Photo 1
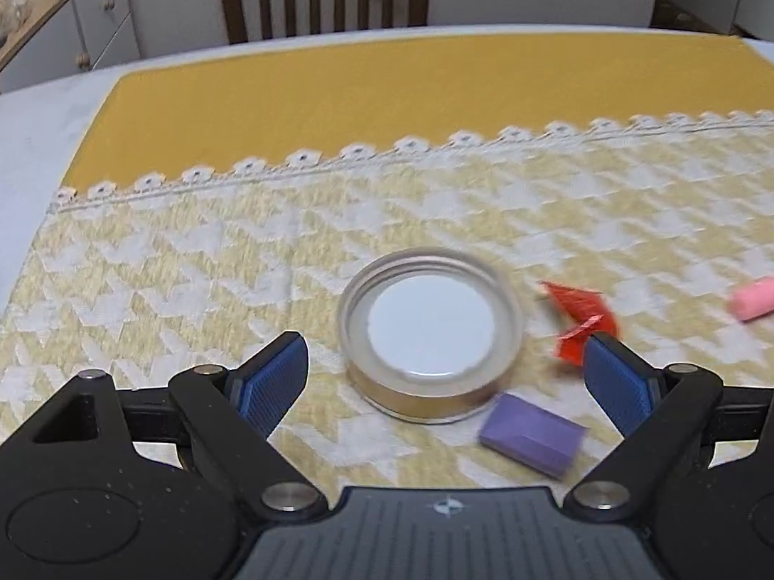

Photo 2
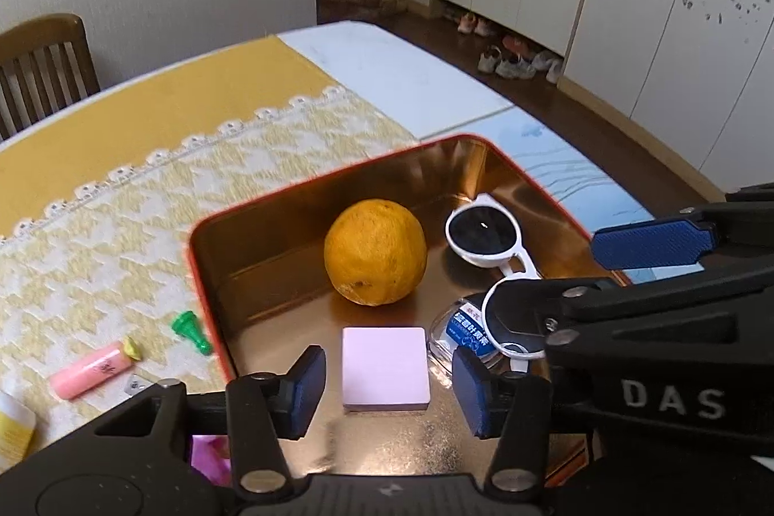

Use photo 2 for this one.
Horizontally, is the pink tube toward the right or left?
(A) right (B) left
B
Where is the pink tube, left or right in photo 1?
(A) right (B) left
A
